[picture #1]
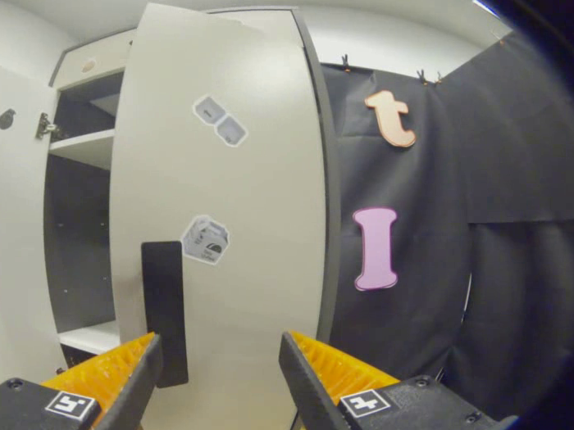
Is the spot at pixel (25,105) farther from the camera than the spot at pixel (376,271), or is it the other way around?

spot at pixel (376,271)

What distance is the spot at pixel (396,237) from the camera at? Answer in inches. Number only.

35.1

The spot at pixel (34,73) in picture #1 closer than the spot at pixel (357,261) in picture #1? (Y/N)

Y

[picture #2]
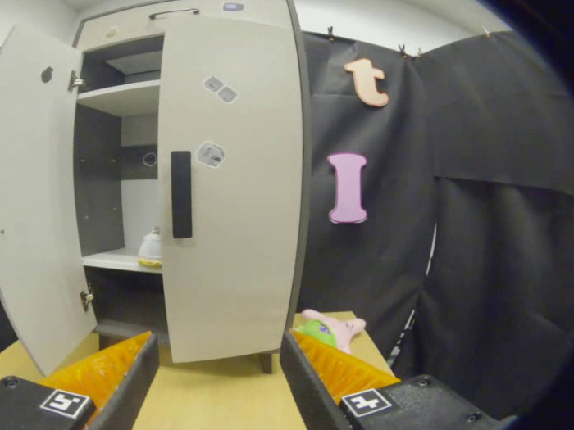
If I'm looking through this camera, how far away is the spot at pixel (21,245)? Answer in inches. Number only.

10.5

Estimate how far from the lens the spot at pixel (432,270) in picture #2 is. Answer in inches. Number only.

42.1

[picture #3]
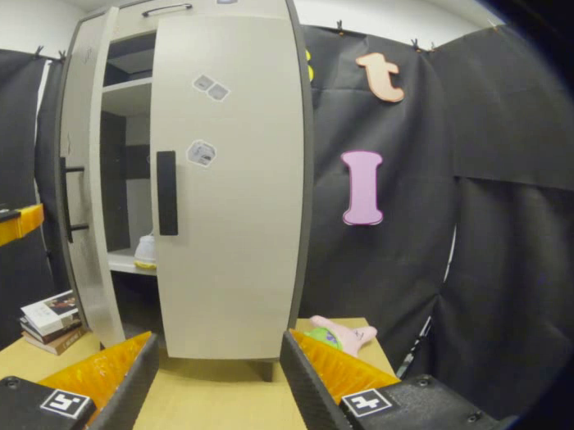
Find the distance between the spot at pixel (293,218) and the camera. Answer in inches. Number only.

17.9

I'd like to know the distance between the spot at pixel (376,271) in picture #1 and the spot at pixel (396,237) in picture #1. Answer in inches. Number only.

6.1

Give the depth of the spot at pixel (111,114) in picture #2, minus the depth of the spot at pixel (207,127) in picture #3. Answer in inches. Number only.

7.8

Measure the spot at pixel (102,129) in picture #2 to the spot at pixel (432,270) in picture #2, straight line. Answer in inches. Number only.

55.3

